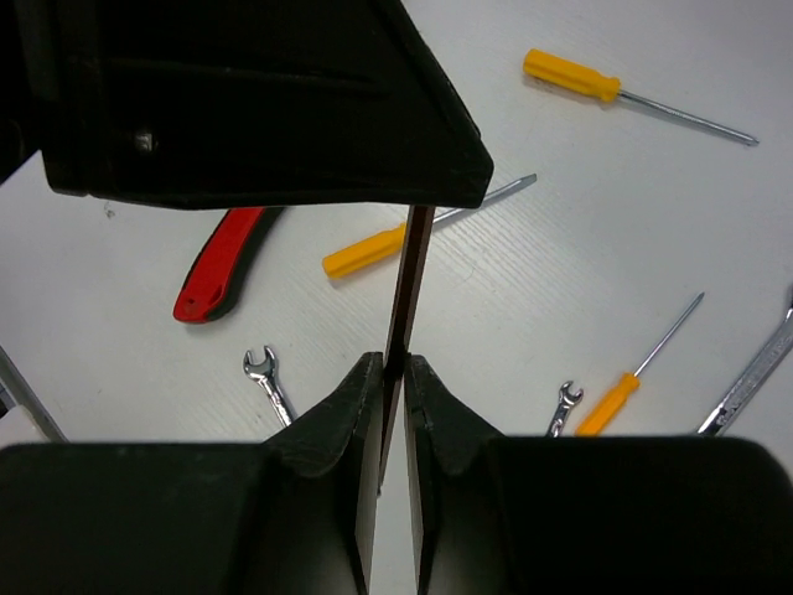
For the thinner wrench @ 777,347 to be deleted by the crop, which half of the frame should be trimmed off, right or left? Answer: right
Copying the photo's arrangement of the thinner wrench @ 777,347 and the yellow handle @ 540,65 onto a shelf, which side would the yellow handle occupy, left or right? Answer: left
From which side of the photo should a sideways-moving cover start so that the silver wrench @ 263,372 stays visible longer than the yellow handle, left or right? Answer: right
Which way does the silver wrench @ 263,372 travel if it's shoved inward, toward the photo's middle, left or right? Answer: right
